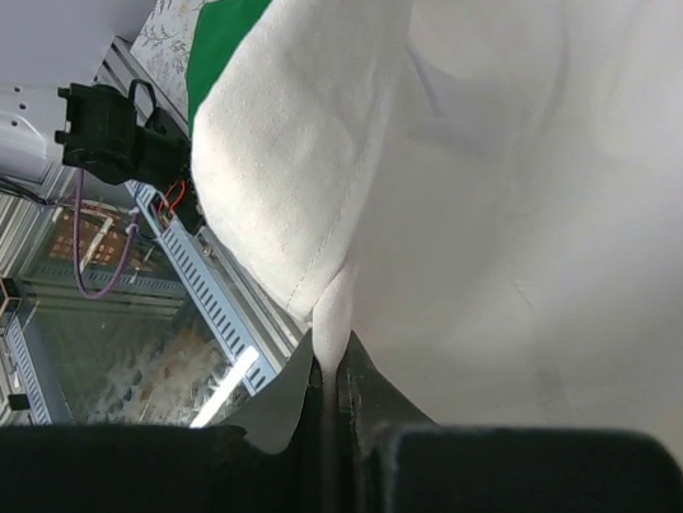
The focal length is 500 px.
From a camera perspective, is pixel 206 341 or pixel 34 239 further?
pixel 34 239

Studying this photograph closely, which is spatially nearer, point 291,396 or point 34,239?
point 291,396

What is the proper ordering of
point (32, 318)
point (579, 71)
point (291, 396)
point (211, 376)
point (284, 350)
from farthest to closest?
point (32, 318)
point (211, 376)
point (284, 350)
point (579, 71)
point (291, 396)

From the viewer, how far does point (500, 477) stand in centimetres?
3.1

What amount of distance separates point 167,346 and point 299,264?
52.7cm

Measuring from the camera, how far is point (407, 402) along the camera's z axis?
0.281 feet

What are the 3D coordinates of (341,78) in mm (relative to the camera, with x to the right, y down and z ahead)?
(0, -40, 112)

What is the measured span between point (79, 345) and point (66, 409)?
3.61 inches

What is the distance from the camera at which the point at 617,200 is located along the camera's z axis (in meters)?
0.282

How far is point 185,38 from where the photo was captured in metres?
0.663

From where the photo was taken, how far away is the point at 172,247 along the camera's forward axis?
608mm

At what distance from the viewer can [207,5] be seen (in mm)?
612

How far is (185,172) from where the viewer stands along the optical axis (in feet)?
1.972

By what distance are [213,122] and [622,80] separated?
26.8 centimetres

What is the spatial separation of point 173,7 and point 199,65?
16.7 centimetres

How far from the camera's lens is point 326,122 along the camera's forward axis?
111 millimetres

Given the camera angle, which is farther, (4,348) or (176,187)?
(4,348)

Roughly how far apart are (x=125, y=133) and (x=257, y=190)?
477 mm

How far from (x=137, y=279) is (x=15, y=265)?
37.8cm

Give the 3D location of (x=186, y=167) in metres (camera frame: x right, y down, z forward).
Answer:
(-0.188, -0.107, 0.601)

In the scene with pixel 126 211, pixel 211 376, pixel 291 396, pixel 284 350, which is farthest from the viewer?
pixel 126 211

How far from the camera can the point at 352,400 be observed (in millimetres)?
90

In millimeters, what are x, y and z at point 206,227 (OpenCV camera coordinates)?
(-156, -34, 576)
